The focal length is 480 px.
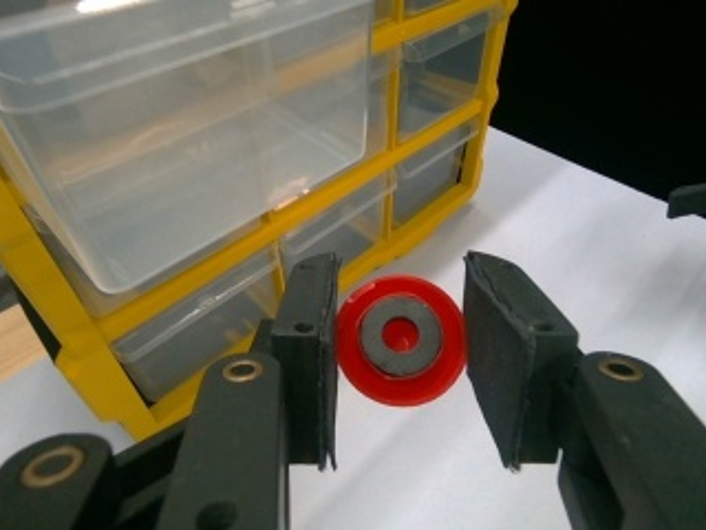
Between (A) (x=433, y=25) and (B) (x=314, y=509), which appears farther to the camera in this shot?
(A) (x=433, y=25)

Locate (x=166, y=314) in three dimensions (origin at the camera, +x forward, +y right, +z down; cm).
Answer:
(28.1, -11.0, 2.9)

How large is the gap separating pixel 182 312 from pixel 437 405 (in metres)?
0.193

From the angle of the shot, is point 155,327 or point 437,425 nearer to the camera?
point 155,327

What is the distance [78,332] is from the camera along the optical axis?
0.237 m

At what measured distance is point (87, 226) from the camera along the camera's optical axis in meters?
0.129

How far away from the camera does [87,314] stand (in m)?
0.236

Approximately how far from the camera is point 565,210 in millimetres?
511

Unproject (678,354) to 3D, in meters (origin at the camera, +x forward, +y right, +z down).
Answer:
(0.384, 0.263, 0.072)

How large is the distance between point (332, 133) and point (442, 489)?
0.806ft

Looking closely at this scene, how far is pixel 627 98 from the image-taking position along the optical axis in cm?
88.3

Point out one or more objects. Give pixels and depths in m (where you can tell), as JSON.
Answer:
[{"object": "disc", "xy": [402, 338]}, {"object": "drawer", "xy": [182, 122], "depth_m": 0.130}]

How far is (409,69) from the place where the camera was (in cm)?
34.2

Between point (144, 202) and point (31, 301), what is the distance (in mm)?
120

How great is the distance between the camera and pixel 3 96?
8.9cm

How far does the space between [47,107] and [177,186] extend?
5.0 centimetres

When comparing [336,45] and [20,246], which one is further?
[20,246]

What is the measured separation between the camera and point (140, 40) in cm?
10.1
